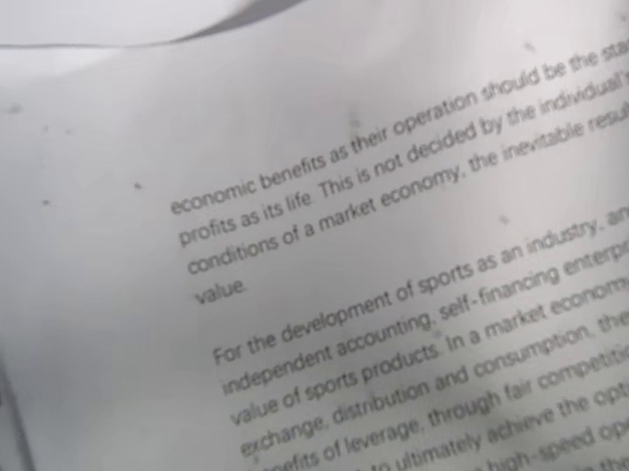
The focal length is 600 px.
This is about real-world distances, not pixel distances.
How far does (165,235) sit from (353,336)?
0.039 metres

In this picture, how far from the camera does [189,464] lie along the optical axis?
0.345 ft

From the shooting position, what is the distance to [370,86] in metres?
0.117

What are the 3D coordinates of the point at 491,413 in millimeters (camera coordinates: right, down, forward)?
(31, 29, 98)

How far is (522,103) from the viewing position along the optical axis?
0.106 meters

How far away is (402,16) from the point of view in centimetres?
11.7

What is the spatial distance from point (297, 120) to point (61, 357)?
0.057 metres

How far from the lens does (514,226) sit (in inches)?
4.05

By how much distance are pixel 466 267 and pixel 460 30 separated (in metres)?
0.042

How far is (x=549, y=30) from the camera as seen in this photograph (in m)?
0.108

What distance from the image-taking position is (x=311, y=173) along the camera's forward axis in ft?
0.372

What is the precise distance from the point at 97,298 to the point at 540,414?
0.079m

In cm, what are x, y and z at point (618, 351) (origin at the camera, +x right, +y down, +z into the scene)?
(5.1, 1.8, 9.5)

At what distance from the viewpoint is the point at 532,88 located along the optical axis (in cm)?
10.7

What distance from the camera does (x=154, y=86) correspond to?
0.392 feet

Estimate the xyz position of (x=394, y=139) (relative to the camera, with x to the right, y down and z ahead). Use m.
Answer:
(0.015, -0.016, 0.110)

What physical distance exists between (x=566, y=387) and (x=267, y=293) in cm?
5.4
